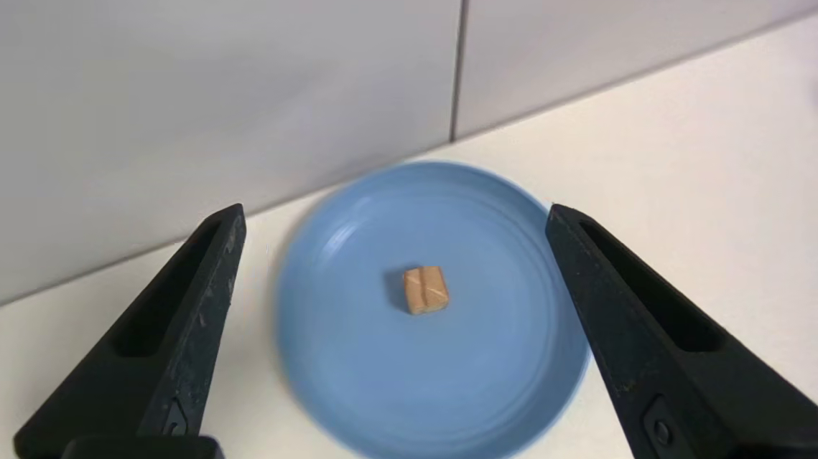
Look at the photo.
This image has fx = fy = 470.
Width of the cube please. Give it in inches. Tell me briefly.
Just about 1.1 in.
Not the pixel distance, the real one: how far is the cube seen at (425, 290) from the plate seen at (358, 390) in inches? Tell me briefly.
Close to 3.1 in.
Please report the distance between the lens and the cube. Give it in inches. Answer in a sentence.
Its depth is about 12.3 in.
